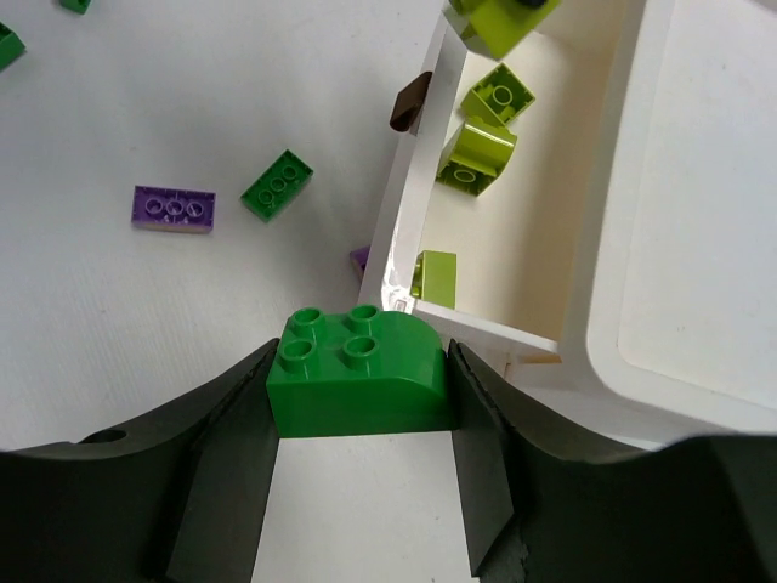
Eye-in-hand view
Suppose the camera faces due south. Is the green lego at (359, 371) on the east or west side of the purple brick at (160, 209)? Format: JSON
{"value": "west"}

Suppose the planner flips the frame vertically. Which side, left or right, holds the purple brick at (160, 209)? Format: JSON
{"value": "left"}

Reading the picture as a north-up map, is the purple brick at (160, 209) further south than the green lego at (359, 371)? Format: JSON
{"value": "no"}

